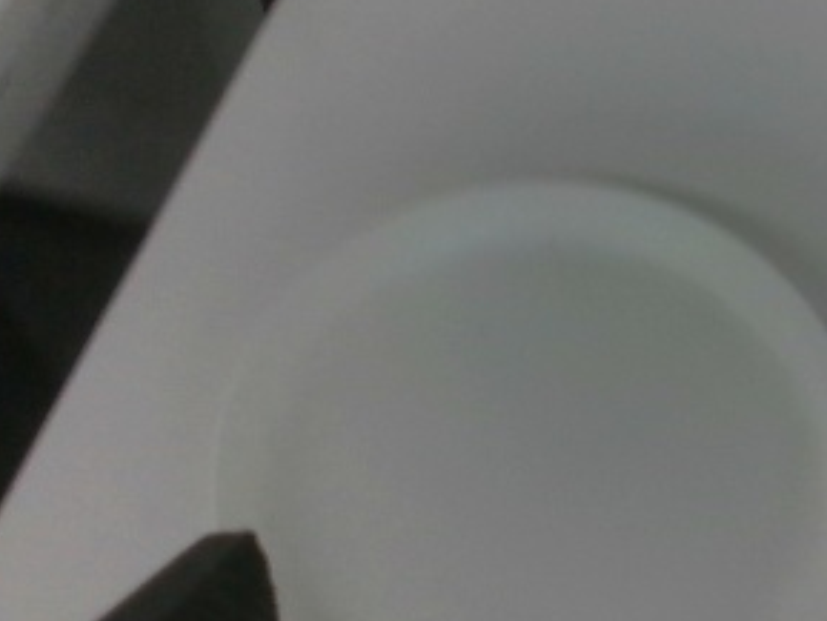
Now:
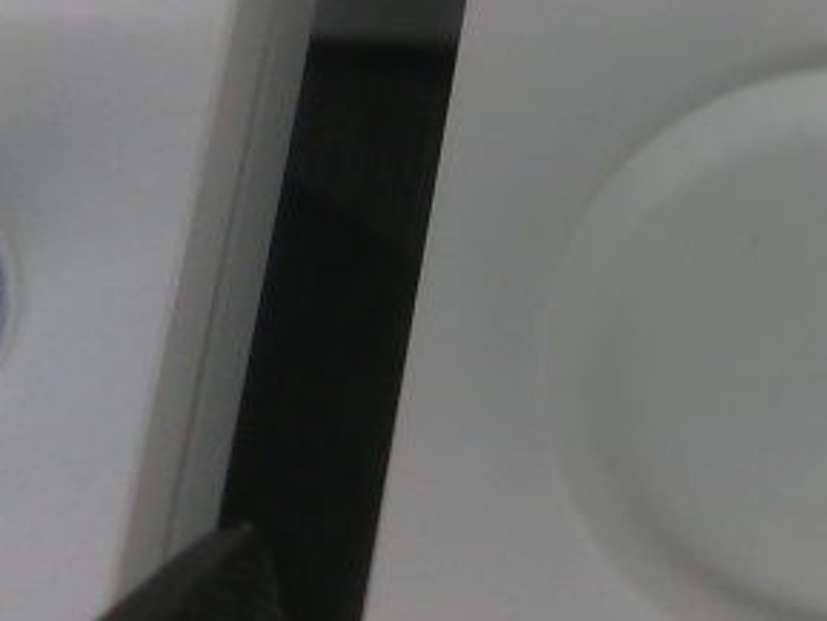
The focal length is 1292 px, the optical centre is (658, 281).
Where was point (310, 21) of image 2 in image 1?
[72, 51]
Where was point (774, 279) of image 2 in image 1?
[490, 368]
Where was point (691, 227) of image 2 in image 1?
[419, 305]
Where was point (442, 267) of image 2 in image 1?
[144, 297]
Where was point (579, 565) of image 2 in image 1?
out of view
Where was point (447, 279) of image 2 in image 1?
[147, 309]
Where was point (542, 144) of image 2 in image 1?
[285, 203]
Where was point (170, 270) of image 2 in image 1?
out of view
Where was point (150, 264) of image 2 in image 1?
out of view
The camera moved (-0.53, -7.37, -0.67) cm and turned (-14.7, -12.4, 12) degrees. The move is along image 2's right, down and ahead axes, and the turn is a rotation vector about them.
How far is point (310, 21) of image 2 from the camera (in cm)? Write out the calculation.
In image 1: (72, 51)
Lens distortion: small
With the camera's turn undone = (72, 51) rotated by (14.7, 12.4, -12) degrees = (287, -180)
Parallax in y = -180 - 21 = -201 px
Pixels from centre = -180 - 281 = -461 px
Depth = (focal length * move down - pixels from centre * move ahead) / parallax = (1292 * (-7.37) - (-461) * (-0.67)) / (-201) = (-9522.04 - 308.87) / (-201) = -9830.91 / (-201) = 48.9 cm
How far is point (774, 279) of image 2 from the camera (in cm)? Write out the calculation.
In image 1: (490, 368)
Lens distortion: small
With the camera's turn undone = (490, 368) rotated by (14.7, 12.4, -12) degrees = (757, 39)
Parallax in y = 39 - 279 = -240 px
Pixels from centre = 39 - 281 = -242 px
Depth = (focal length * move down - pixels from centre * move ahead) / parallax = (1292 * (-7.37) - (-242) * (-0.67)) / (-240) = (-9522.04 - 162.14) / (-240) = -9684.18 / (-240) = 40.4 cm
